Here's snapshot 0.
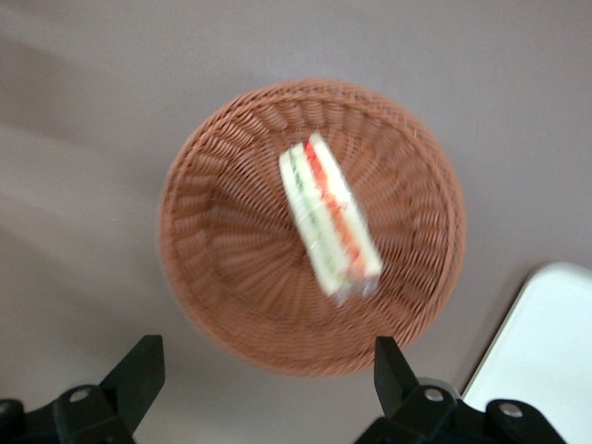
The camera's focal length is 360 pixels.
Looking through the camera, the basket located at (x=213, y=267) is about 39.4 cm away.
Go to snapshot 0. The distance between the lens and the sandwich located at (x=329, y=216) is 29.0 cm.
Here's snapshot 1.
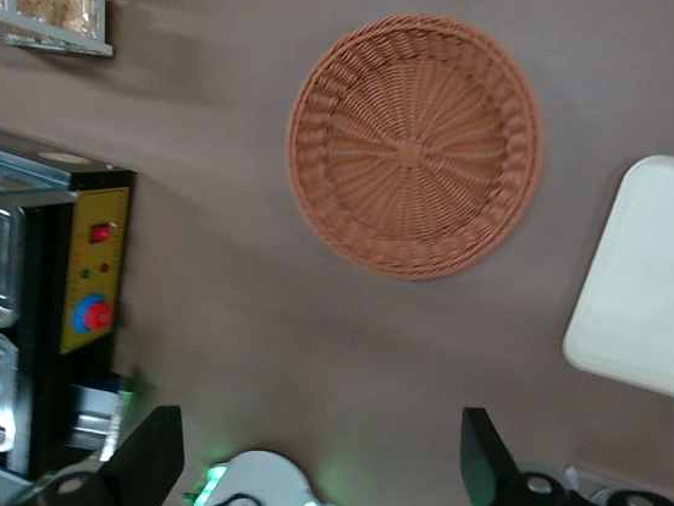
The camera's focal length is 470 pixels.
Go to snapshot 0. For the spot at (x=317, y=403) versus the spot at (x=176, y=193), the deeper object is the spot at (x=317, y=403).
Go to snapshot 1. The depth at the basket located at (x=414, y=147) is 57.6 cm.
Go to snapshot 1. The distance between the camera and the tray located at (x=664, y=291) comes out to 53.7 cm.
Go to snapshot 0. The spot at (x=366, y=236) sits 28.0 cm from the camera.
